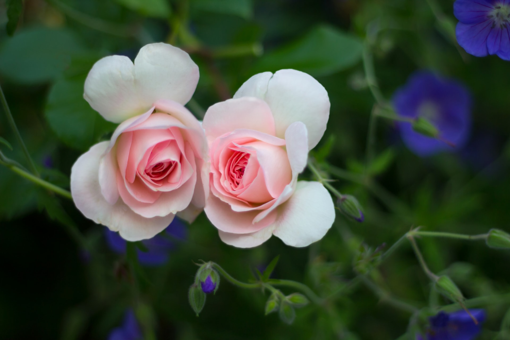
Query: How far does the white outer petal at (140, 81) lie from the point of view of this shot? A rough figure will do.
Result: 24 centimetres
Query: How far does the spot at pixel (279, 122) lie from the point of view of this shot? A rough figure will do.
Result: 24 centimetres
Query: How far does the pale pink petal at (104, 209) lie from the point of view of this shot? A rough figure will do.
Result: 24 centimetres
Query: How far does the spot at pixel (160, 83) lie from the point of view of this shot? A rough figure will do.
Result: 24 centimetres
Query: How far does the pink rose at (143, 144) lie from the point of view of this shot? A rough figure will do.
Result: 23 centimetres
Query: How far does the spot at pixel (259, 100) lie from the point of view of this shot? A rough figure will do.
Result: 23 centimetres
